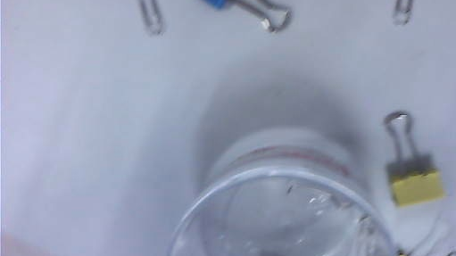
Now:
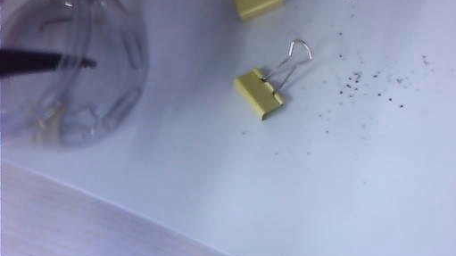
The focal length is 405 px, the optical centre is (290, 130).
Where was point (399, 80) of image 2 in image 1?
out of view
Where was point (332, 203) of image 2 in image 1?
out of view
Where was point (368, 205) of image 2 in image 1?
out of view
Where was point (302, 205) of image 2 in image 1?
out of view
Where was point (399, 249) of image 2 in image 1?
out of view
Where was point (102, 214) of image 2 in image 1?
out of view
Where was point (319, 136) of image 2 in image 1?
out of view
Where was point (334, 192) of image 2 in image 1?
out of view
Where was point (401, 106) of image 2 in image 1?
out of view
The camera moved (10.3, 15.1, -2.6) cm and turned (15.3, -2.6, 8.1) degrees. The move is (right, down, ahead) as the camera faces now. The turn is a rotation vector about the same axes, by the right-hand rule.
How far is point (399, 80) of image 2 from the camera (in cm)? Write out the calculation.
In image 1: out of view, so can't triangulate
Depth ≈ 22.3 cm
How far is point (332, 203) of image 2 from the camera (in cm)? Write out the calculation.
In image 1: out of view, so can't triangulate
Depth ≈ 21.7 cm
